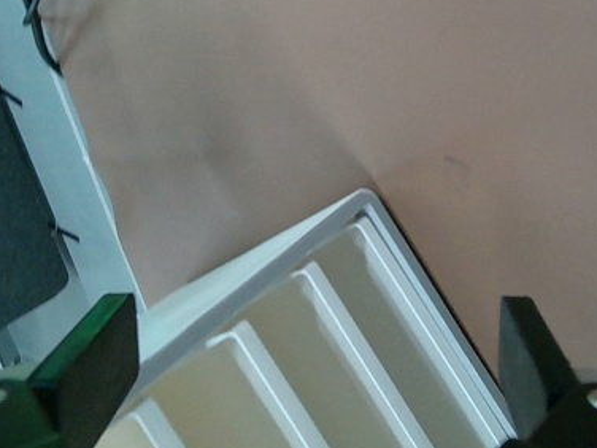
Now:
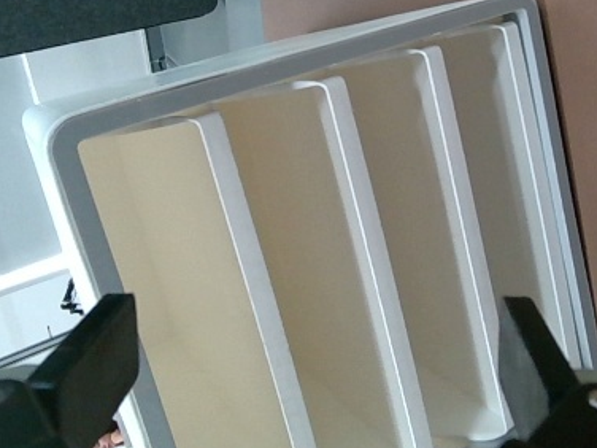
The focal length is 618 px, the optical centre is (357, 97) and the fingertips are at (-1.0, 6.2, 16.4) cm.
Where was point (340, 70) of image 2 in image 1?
[241, 314]
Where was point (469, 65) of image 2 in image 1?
[343, 265]
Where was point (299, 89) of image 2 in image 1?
[213, 346]
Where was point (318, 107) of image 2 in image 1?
[233, 355]
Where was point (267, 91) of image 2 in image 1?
[186, 359]
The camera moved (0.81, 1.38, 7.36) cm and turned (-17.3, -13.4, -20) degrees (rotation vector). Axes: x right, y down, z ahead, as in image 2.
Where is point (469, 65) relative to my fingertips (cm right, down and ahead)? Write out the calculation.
Match in image 1: (343, 265)
Lens distortion: small
Without the rotation = (343, 265) rotated by (17.3, 13.4, 20) degrees = (462, 89)
Shift in y = 89 - 65 = 24 px
Pixels from centre = 89 - 97 = -8 px
Depth = (focal length * move down - pixels from centre * move ahead) / shift = (618 * 1.38 - (-8) * 7.36) / 24 = (852.84 - (-58.88)) / 24 = 911.72 / 24 = 38.0 cm
Right of the camera = (x - centre x) * depth / focal length = (469 - 357) * 38.0 / 618 = 6.9 cm
Down from the camera = (y - centre y) * depth / focal length = (65 - 97) * 38.0 / 618 = -2.0 cm
Offset = (right, down, depth) - fingertips = (6.9, -2.0, 38.0) - (-1.0, 6.2, 16.4) = (7.9, -8.2, 21.6) cm
Would the fingertips close on that exact spot? no
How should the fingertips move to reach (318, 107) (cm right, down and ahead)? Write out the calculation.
Match in image 1: (233, 355)
Lens distortion: small
Without the rotation = (233, 355) rotated by (17.3, 13.4, 20) degrees = (338, 126)
Shift in x = 338 - 318 = 20 px
Pixels from centre = 338 - 357 = -19 px
Depth = (focal length * move right - pixels from centre * move ahead) / shift = (618 * 0.81 - (-19) * 7.36) / 20 = (500.58 - (-139.84)) / 20 = 640.42 / 20 = 32.0 cm
Right of the camera = (x - centre x) * depth / focal length = (318 - 357) * 32.0 / 618 = -2.0 cm
Down from the camera = (y - centre y) * depth / focal length = (107 - 97) * 32.0 / 618 = 0.5 cm
Offset = (right, down, depth) - fingertips = (-2.0, 0.5, 32.0) - (-1.0, 6.2, 16.4) = (-1.0, -5.7, 15.6) cm
Would the fingertips close on that exact spot? no
